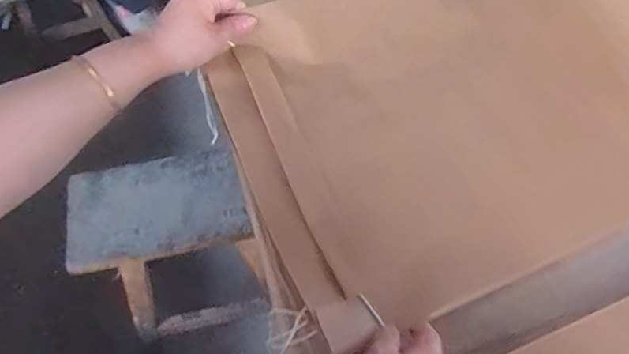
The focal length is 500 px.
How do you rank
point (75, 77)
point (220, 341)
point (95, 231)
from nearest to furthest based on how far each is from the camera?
point (75, 77) < point (95, 231) < point (220, 341)

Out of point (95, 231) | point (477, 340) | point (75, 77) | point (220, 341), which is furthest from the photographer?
point (220, 341)

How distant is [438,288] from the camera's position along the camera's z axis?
44.3 centimetres

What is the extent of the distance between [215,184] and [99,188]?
18.8 cm

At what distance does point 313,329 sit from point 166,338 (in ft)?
2.06

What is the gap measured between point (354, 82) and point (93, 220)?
492 millimetres

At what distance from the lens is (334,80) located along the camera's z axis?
1.756ft

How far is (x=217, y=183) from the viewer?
0.82 meters

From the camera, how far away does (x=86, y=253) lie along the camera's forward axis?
2.474 ft

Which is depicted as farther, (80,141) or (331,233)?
(331,233)

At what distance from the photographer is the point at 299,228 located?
486 mm

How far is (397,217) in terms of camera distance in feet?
1.57

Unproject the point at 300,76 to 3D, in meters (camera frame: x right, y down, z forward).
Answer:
(-0.015, -0.107, 0.528)

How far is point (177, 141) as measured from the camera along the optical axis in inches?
33.71

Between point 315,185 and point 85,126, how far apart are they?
213 millimetres

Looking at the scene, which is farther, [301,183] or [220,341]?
[220,341]

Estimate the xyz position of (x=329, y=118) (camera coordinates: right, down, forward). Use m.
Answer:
(0.015, -0.060, 0.511)

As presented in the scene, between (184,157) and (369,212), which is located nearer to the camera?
(369,212)

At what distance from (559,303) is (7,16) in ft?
4.16

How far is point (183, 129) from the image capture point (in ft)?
2.82

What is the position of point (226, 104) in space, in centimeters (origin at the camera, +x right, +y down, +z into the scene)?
(-8.6, -7.1, 49.2)

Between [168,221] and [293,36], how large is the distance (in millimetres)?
389

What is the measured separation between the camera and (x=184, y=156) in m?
0.84
